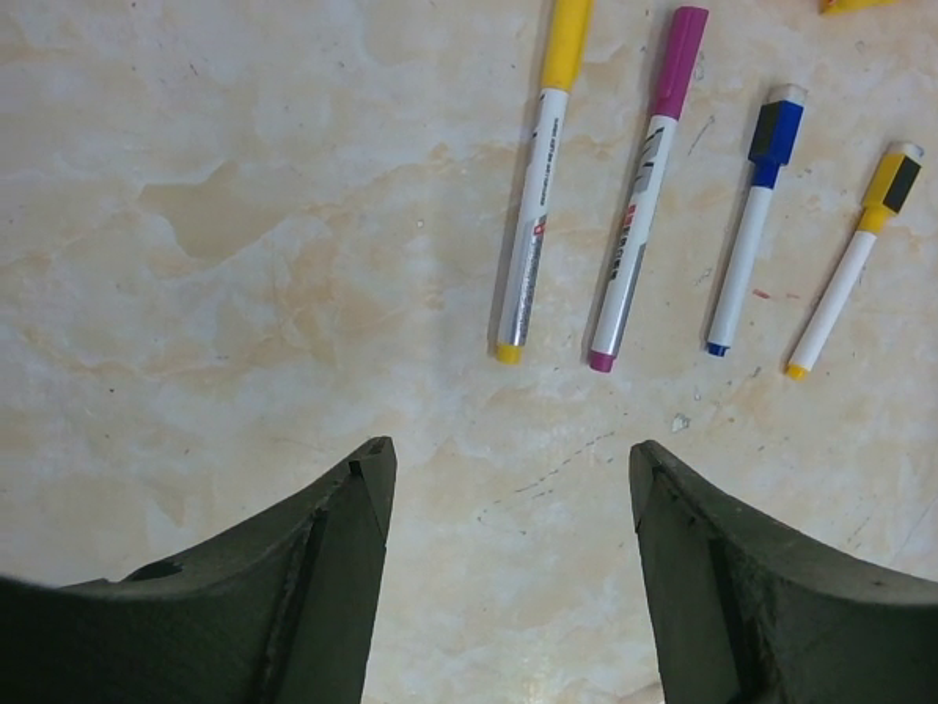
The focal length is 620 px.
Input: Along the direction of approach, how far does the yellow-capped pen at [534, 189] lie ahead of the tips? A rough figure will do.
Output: 11 cm
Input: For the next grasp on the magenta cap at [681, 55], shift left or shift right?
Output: right
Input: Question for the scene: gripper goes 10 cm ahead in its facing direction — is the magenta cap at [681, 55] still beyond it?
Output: yes
